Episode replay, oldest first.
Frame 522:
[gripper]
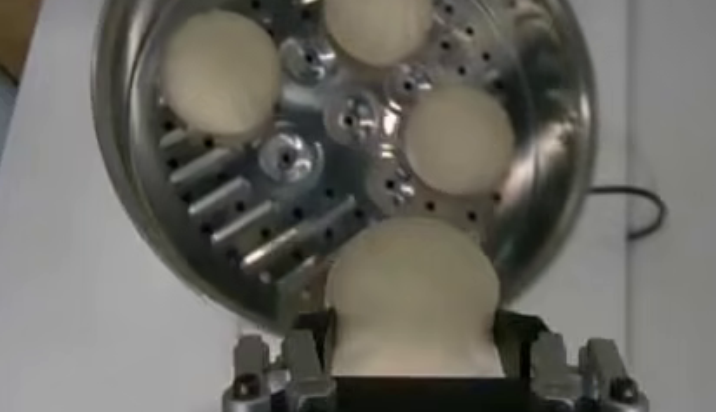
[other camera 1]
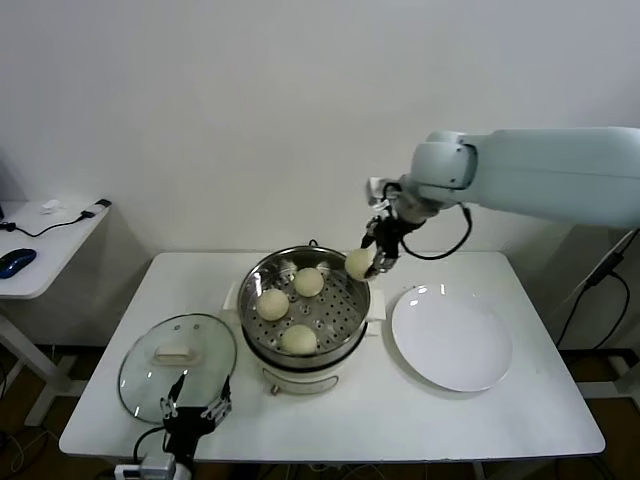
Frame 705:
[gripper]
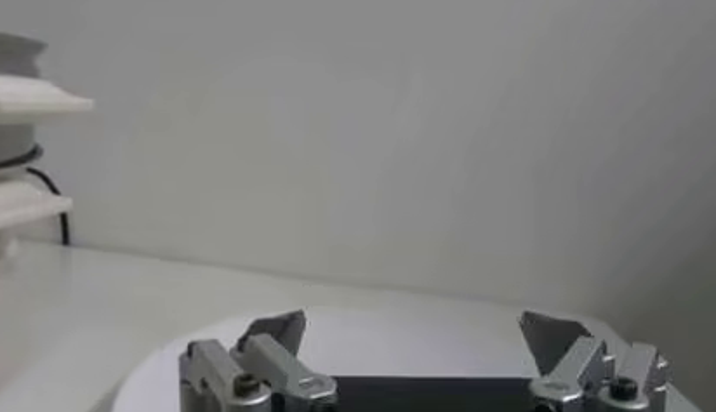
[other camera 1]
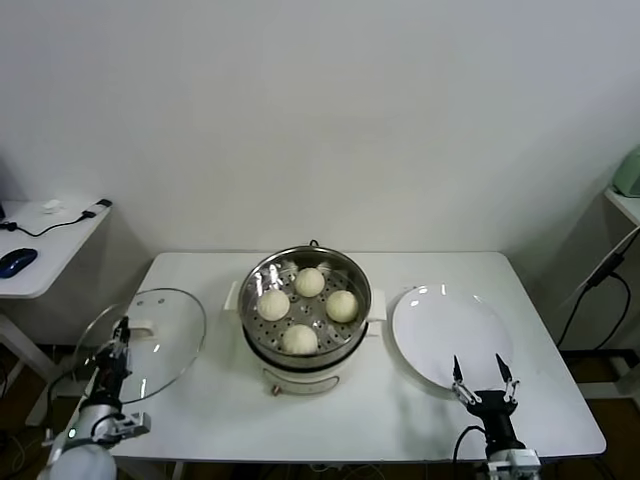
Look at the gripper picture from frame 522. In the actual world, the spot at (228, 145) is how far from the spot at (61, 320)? In the real scene, the spot at (228, 145) and the spot at (61, 320) are separated by 0.226 metres, point to point.
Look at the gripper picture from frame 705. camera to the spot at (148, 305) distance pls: From the lens, the spot at (148, 305) is about 0.553 metres away.
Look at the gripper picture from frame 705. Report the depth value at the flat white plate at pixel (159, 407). Measured from the camera, the flat white plate at pixel (159, 407) is 0.348 metres away.
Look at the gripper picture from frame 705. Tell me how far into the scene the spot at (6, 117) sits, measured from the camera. The scene depth at the spot at (6, 117) is 0.295 metres.
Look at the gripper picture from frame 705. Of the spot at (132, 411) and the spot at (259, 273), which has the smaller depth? Between the spot at (132, 411) and the spot at (259, 273), the lens is nearest to the spot at (132, 411).
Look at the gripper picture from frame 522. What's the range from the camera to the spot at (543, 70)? Relative to the camera, the spot at (543, 70) sits at a depth of 0.377 metres.
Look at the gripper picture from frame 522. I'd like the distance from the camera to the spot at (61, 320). Along the camera's viewing axis, the spot at (61, 320) is 0.474 metres out.
